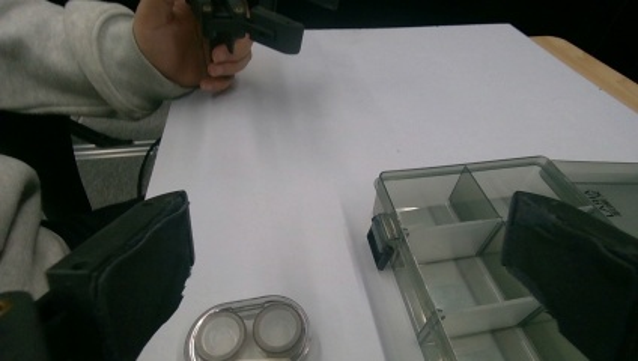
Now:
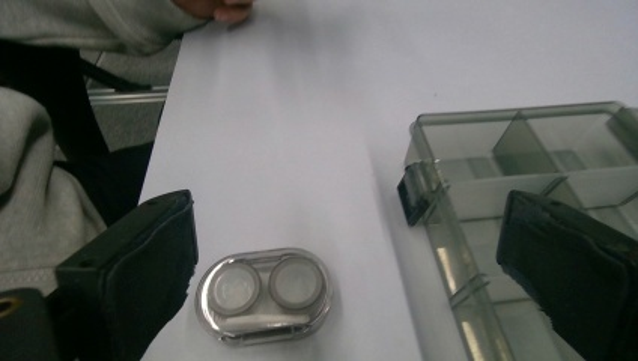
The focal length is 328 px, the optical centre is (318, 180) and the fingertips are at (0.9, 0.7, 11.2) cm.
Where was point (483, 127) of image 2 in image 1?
[438, 179]
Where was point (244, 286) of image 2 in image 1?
[230, 333]
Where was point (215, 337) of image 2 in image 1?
out of view
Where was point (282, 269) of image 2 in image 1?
[264, 316]
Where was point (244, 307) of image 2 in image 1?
[230, 353]
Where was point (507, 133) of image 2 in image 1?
[458, 184]
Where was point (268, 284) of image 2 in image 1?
[252, 330]
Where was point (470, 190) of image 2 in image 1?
[430, 235]
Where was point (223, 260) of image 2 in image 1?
[210, 310]
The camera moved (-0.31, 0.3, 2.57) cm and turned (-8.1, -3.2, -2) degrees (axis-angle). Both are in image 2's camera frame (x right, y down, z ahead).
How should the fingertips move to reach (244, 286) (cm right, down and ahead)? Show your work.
In image 1: (230, 333)
Lens distortion: small
Corrected for the turn = (230, 333) rotated by (8.1, 3.2, 2) degrees = (249, 276)
Disparity in y = 276 − 286 = -10 px
Pixels from centre = 276 − 180 = 96 px
Depth = (focal length × move down − pixels from centre × move ahead) ÷ disparity = (328 × 0.3 − 96 × 2.57) ÷ (-10) = (98.4 − 246.72) ÷ (-10) = -148.32 ÷ (-10) = 14.8 cm
Right of the camera = (x − centre x) × depth ÷ focal length = (244 − 318) × 14.8 ÷ 328 = -3.3 cm
Down from the camera = (y − centre y) × depth ÷ focal length = (286 − 180) × 14.8 ÷ 328 = 4.8 cm
Offset = (right, down, depth) − fingertips = (-3.3, 4.8, 14.8) − (0.9, 0.7, 11.2) = (-4.2, 4.1, 3.6) cm
Between the fingers? no
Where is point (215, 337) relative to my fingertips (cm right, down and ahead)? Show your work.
In image 1: out of view, so can't triangulate
Depth ≈ 15.0 cm
Right of the camera = (x − centre x) × depth ÷ focal length = (215 − 318) × 15.0 ÷ 328 = -4.7 cm
Down from the camera = (y − centre y) × depth ÷ focal length = (337 − 180) × 15.0 ÷ 328 = 7.2 cm
Offset = (right, down, depth) − fingertips = (-4.7, 7.2, 15.0) − (0.9, 0.7, 11.2) = (-5.6, 6.5, 3.8) cm
Between the fingers? no
